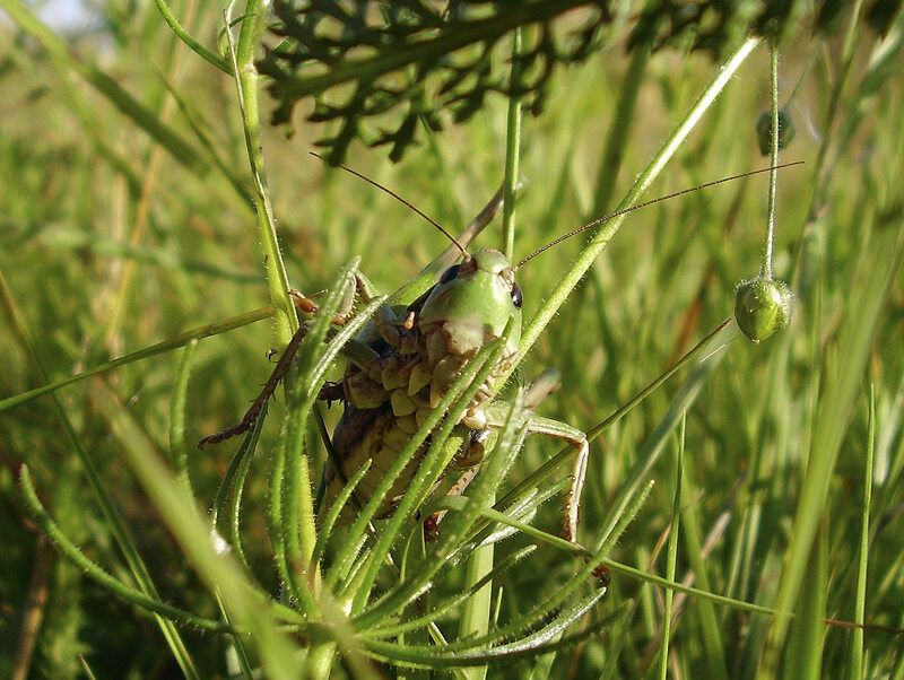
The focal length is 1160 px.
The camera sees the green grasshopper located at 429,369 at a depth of 11.6 cm.
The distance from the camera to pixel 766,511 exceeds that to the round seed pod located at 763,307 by 3.5 cm.
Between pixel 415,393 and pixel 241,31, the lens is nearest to pixel 241,31.
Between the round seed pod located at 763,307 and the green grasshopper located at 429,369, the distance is 3.4 cm.
